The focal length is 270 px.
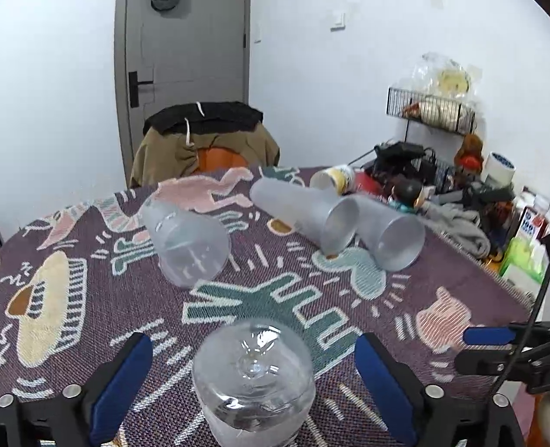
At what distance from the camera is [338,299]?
30.5cm

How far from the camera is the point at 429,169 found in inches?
25.83

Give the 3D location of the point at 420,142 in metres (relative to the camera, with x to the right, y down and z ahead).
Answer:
(0.526, -0.306, 0.841)

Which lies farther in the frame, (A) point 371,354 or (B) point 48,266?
(B) point 48,266

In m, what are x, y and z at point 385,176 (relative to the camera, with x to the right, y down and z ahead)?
(0.279, -0.124, 0.630)

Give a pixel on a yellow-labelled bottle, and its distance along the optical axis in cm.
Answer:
(335, 177), 52.8 cm

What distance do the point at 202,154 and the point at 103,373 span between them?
111.6 cm

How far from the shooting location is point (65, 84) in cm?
106.3

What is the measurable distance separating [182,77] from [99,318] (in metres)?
1.678

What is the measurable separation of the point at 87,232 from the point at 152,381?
334mm

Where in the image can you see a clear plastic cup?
(254,386)

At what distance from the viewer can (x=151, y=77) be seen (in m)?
1.369

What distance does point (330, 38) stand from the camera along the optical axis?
1.039 metres

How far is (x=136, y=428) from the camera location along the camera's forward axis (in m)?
0.145

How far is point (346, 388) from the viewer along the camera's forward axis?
0.201m

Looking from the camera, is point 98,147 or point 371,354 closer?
point 371,354

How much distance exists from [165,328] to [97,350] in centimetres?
7.9

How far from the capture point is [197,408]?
174 mm

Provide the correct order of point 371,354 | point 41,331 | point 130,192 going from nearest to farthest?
point 371,354 < point 41,331 < point 130,192
